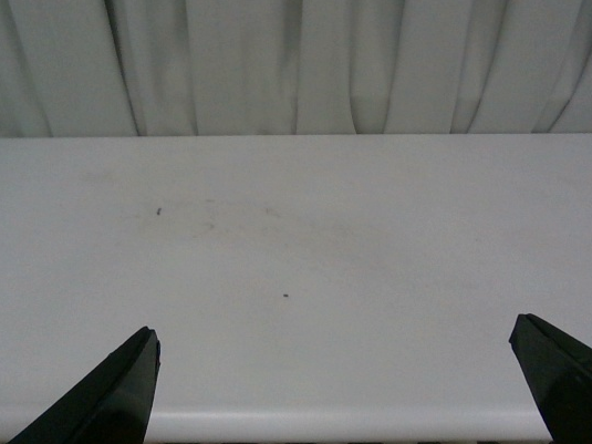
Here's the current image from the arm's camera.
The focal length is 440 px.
The image puts point <121, 267> at a depth of 44 cm.
Point <328, 179> appears at a camera distance of 60 cm.
Measured in 3D, the distance from point <309, 189> to point <114, 206> is 25 cm.
Of point <370, 101> and point <114, 206>, the camera is closer to point <114, 206>.
